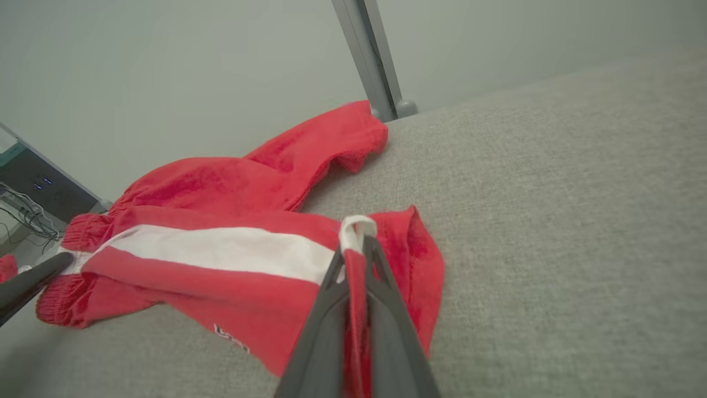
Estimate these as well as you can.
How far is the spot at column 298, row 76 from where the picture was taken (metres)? 0.530
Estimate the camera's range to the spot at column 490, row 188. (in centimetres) 14.1
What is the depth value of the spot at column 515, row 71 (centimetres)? 46.5
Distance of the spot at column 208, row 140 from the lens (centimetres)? 67.5
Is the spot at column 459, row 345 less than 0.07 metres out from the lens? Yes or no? No
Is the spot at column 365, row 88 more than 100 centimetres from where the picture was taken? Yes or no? No
